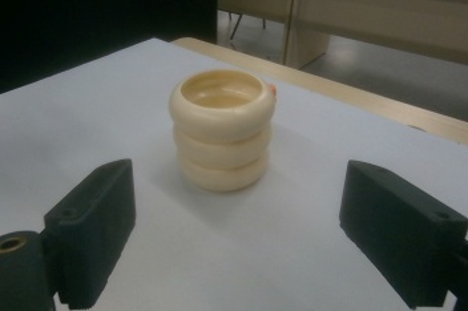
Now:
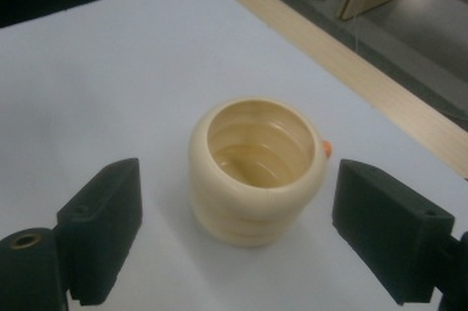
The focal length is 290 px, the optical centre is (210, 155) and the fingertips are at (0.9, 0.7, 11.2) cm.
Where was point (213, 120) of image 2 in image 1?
[183, 84]
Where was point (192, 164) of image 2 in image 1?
[174, 115]
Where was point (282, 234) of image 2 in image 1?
[262, 178]
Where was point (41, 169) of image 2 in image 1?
[43, 178]
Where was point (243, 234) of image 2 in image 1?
[227, 169]
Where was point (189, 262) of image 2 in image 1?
[186, 213]
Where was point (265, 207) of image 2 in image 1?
[235, 126]
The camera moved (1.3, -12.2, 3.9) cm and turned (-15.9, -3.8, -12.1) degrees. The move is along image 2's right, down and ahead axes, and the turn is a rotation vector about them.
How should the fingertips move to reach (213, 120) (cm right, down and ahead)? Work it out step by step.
Same point in image 1: (183, 84)
Lens distortion: small
Without the rotation = (183, 84) rotated by (15.9, 3.8, 12.1) degrees = (227, -12)
Disparity in y = -12 - 120 = -132 px
Pixels from centre = -12 - 155 = -167 px
Depth = (focal length * move down - pixels from centre * move ahead) / disparity = (290 * (-12.2) - (-167) * 3.9) / (-132) = (-3538 - (-651.3)) / (-132) = -2886.7 / (-132) = 21.9 cm
Right of the camera = (x - centre x) * depth / focal length = (213 - 210) * 21.9 / 290 = 0.2 cm
Down from the camera = (y - centre y) * depth / focal length = (120 - 155) * 21.9 / 290 = -2.6 cm
Offset = (right, down, depth) - fingertips = (0.2, -2.6, 21.9) - (0.9, 0.7, 11.2) = (-0.7, -3.3, 10.7) cm
Between the fingers? no
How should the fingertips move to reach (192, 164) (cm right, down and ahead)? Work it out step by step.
Same point in image 1: (174, 115)
Lens distortion: small
Without the rotation = (174, 115) rotated by (15.9, 3.8, 12.1) degrees = (210, 23)
Disparity in y = 23 - 164 = -141 px
Pixels from centre = 23 - 155 = -132 px
Depth = (focal length * move down - pixels from centre * move ahead) / disparity = (290 * (-12.2) - (-132) * 3.9) / (-141) = (-3538 - (-514.8)) / (-141) = -3023.2 / (-141) = 21.4 cm
Right of the camera = (x - centre x) * depth / focal length = (192 - 210) * 21.4 / 290 = -1.3 cm
Down from the camera = (y - centre y) * depth / focal length = (164 - 155) * 21.4 / 290 = 0.7 cm
Offset = (right, down, depth) - fingertips = (-1.3, 0.7, 21.4) - (0.9, 0.7, 11.2) = (-2.2, 0.0, 10.2) cm
Between the fingers? no
